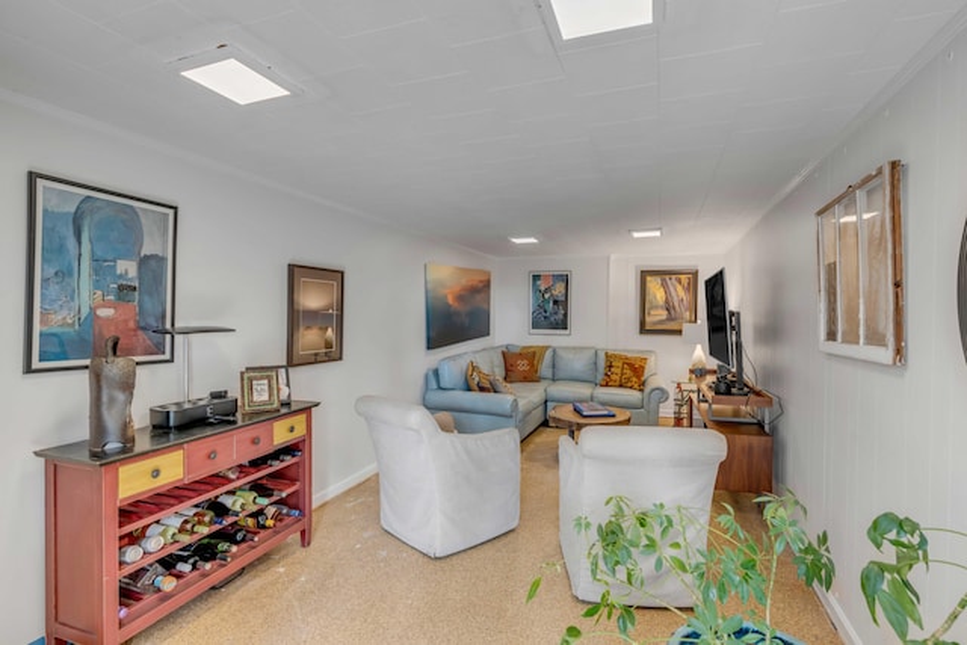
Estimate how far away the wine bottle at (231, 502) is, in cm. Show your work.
Edge pixels: (216, 499), (244, 507)
Physical size ≈ 15.1 cm
Apparent size = √((244 - 216)² + (507 - 499)²) = 29 px
Focal length ≈ 480 px
Distance = focal length · physical size / apparent size = 480 · 15.1 / 29 = 249.9 cm
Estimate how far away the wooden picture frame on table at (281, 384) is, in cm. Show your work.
Edge pixels: (247, 366), (288, 404)
Physical size ≈ 33.2 cm
Apparent size = √((288 - 247)² + (404 - 366)²) = 56 px
Distance = focal length · physical size / apparent size = 480 · 33.2 / 56 = 284.6 cm
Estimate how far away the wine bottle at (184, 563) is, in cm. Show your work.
Edge pixels: (159, 564), (211, 560)
Physical size ≈ 24.8 cm
Apparent size = √((211 - 159)² + (564 - 560)²) = 52 px
Distance = focal length · physical size / apparent size = 480 · 24.8 / 52 = 228.9 cm
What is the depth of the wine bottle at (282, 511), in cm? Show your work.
Edge pixels: (268, 506), (302, 515)
Physical size ≈ 20.8 cm
Apparent size = √((302 - 268)² + (515 - 506)²) = 35 px
Distance = focal length · physical size / apparent size = 480 · 20.8 / 35 = 285.3 cm
